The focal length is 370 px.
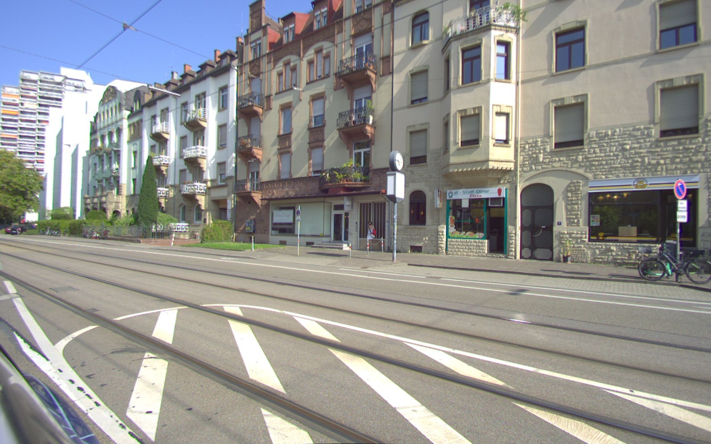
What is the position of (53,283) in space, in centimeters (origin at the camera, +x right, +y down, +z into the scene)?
(-737, 153, 919)

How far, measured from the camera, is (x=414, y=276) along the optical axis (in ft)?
45.1

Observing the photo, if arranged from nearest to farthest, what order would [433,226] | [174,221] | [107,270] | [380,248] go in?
1. [107,270]
2. [433,226]
3. [380,248]
4. [174,221]

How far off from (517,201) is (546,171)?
1789 millimetres

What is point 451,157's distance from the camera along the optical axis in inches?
748

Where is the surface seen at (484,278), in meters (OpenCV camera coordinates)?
(4.82, 2.03, 13.23)

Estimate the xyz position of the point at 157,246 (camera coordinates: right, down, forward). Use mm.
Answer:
(-15496, 1992, 29774)

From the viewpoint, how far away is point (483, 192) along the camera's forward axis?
741 inches

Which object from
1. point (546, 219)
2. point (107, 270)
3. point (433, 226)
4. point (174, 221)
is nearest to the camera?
point (107, 270)

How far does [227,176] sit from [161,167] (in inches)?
461

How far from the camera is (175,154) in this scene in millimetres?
40400

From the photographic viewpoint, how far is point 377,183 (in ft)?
76.2

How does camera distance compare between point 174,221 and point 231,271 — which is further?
point 174,221

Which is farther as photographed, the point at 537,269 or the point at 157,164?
the point at 157,164

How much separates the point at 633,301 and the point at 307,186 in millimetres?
21267

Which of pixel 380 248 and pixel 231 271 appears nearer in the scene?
pixel 231 271

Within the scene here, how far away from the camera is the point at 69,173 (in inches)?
2669

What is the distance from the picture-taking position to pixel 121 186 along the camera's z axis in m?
48.3

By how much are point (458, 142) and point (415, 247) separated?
20.5 feet

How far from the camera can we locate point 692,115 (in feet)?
46.9

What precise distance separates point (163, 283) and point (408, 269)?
31.5 feet

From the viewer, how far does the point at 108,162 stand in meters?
52.1

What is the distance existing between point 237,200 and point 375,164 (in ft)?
48.9
